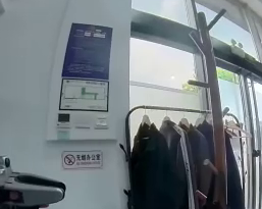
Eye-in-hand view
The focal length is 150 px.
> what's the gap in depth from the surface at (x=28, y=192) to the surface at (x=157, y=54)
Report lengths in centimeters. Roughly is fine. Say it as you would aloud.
one hundred fifty-two centimetres
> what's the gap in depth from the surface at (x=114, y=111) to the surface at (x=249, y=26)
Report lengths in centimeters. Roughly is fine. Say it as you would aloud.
one hundred seventy-nine centimetres
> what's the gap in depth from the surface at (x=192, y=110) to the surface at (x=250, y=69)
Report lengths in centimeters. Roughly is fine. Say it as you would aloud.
ninety-five centimetres
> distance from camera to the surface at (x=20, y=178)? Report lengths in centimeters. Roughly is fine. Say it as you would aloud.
twenty-four centimetres
